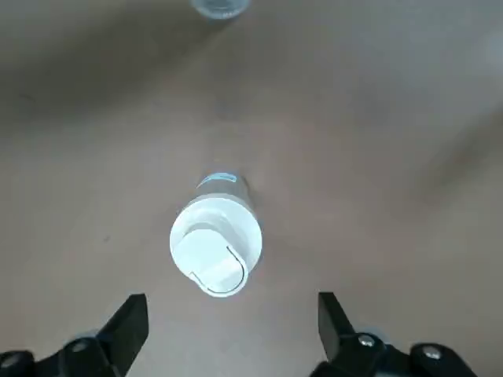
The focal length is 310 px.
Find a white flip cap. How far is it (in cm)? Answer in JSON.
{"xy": [217, 248], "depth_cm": 16.5}
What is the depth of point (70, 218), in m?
0.41
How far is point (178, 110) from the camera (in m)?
0.40
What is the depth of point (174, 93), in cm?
39.5
